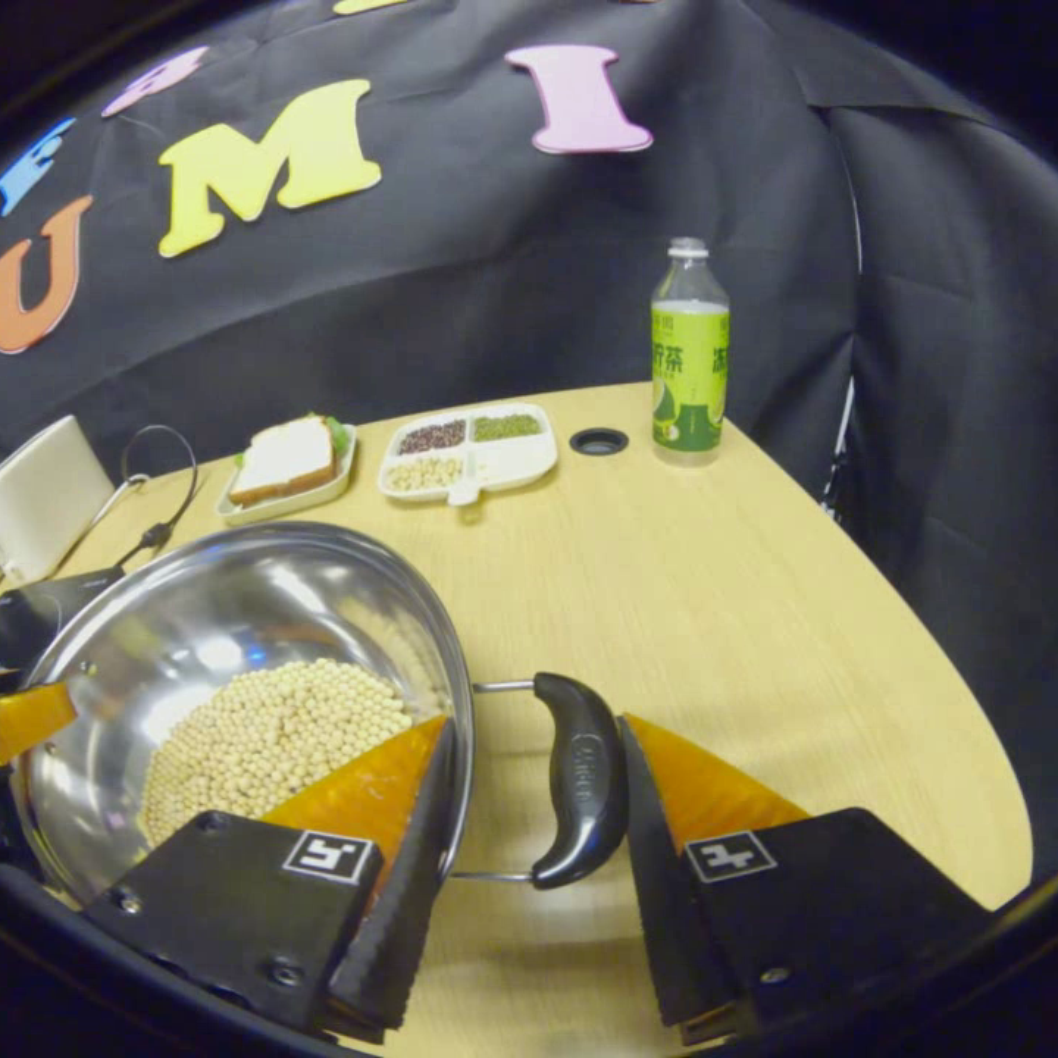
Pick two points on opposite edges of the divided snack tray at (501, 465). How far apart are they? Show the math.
Real size ~ 16.6 cm
Edges: (379, 471), (555, 440)
Apparent size = sqrt((555 - 379)**2 + (471 - 440)**2) = 179 px
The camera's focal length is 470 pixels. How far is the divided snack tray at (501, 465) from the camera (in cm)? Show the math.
Distance = focal length * real size / apparent size = 470 * 16.6 / 179 = 43.6 cm
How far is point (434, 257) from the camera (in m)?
0.530
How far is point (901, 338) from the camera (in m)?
0.483
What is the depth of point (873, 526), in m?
0.704
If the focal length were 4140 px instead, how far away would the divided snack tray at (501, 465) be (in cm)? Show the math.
Distance = focal length * real size / apparent size = 4140 * 16.6 / 179 = 383.9 cm
